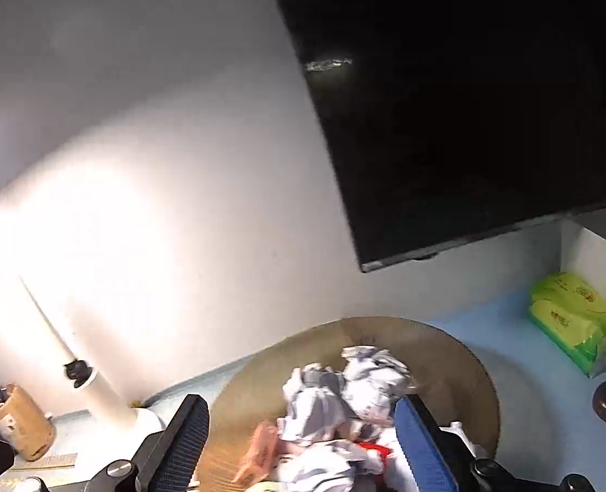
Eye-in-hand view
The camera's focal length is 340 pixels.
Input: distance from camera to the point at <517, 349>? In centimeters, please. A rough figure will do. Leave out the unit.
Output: 34
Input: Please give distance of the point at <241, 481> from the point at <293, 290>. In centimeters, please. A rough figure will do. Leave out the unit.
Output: 23
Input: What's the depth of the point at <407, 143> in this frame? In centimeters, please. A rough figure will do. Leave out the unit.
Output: 25
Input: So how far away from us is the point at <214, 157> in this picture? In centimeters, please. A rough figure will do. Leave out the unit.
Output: 34
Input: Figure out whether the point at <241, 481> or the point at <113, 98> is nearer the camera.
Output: point at <241, 481>
